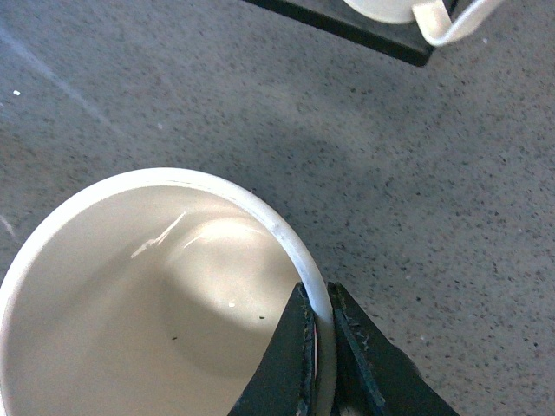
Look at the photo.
I want to know how far the point at (150,103) is from the camera. Tell me briefly.
Depth: 255 millimeters.
What's the z-distance of the point at (259,170) from the camera? Answer in a sentence.
The point at (259,170) sits about 236 millimeters away.
I'd like the distance from the camera to the point at (269,357). Answer in a sentence.
I'd say 69 millimeters.
Order the point at (219,129) and the point at (299,332) by distance to the camera: which is closest? Answer in a sentence.
The point at (299,332) sits closer.
Okay, how far behind the point at (231,304) does the point at (357,95) sit? Tell me briefly.
About 84 millimeters.
Could you tell me how far apart the point at (299,332) and the point at (357,95) really are? Tell me briefly.
Close to 206 millimeters.
I need the actual distance from the point at (219,129) to the point at (259,170), not the on-screen one. Tell me briefly.
Best guess: 43 millimeters.
